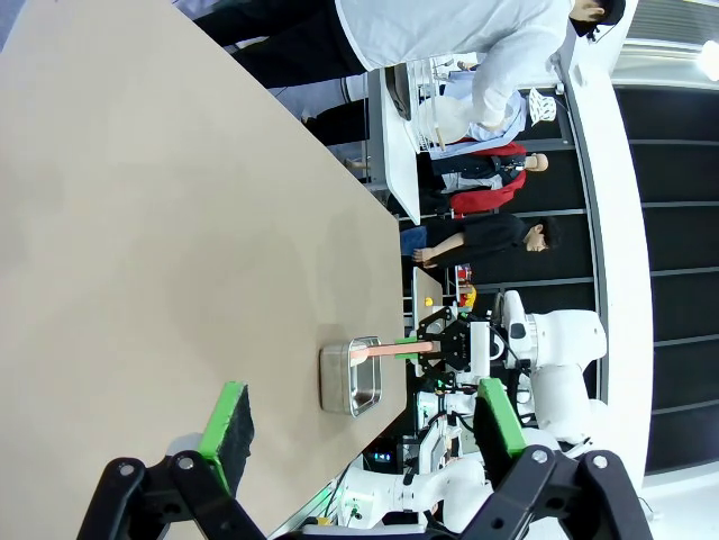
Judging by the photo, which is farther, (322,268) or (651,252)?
(651,252)

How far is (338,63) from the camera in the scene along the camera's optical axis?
1008 millimetres

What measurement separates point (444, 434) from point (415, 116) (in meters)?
2.030

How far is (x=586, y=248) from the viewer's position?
4.307m

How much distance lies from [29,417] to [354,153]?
3.777 meters

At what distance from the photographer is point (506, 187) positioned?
2928 mm

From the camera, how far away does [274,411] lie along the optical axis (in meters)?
0.494

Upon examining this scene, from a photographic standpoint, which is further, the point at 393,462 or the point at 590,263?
the point at 590,263

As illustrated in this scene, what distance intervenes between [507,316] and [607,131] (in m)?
4.807

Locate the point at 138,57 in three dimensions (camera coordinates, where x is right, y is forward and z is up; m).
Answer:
(-0.199, 0.296, 0.198)

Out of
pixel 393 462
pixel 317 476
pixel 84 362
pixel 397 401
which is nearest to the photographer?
pixel 84 362

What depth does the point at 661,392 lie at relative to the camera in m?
3.580

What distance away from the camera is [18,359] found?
7.52 inches

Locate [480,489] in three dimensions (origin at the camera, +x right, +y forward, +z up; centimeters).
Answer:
(31.0, 90.9, -54.1)

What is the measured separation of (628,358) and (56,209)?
192.27 inches

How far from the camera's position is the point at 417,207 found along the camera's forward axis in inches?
68.40

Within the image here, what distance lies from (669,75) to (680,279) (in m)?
2.634

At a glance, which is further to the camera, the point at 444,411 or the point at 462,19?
the point at 444,411

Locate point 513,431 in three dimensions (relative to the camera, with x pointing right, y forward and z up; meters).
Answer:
(0.048, 0.114, -0.048)

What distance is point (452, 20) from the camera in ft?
2.821

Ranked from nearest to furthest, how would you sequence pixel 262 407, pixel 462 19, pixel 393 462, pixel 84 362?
pixel 84 362, pixel 262 407, pixel 462 19, pixel 393 462

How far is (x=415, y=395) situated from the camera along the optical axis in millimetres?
2021

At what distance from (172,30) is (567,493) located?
1.522 ft
